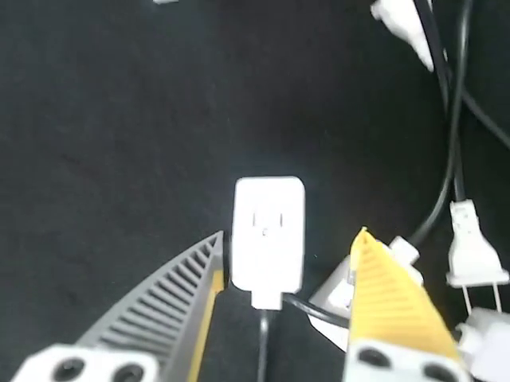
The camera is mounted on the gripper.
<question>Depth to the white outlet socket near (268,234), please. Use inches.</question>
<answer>About 4.7 inches.</answer>
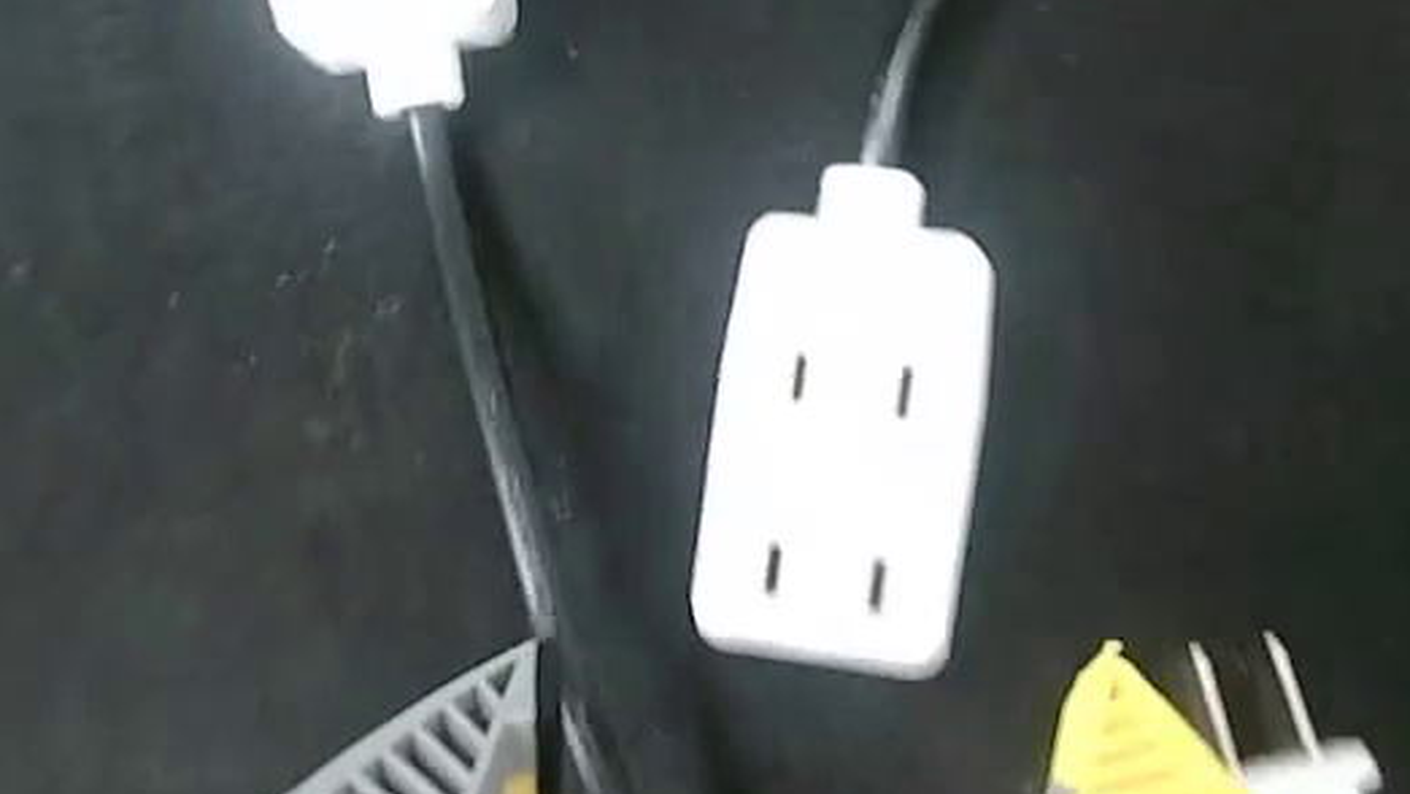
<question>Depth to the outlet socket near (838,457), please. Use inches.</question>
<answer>About 5.1 inches.</answer>
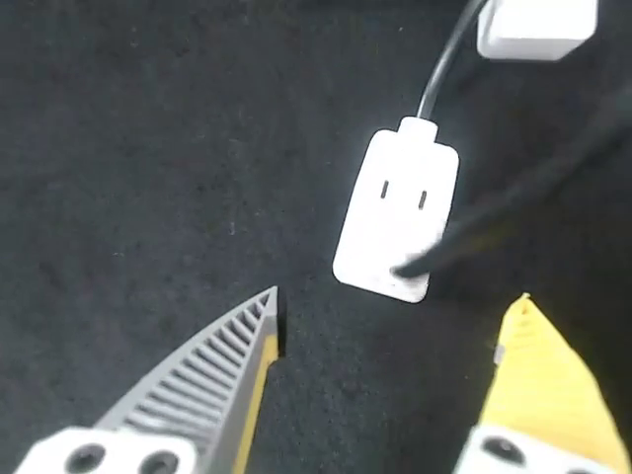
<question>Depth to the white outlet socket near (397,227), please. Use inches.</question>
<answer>About 5.3 inches.</answer>
